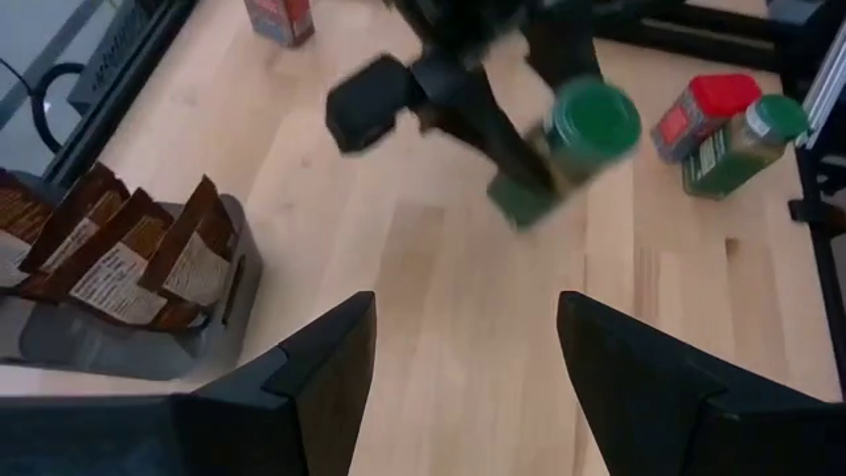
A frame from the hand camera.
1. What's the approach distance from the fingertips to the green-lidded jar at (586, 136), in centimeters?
About 10.2 cm.
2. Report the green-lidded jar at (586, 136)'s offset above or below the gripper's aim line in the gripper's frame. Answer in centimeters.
Go 3.4 cm up.
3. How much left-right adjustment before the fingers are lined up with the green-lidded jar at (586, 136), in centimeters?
6.2 cm to the right, approximately.
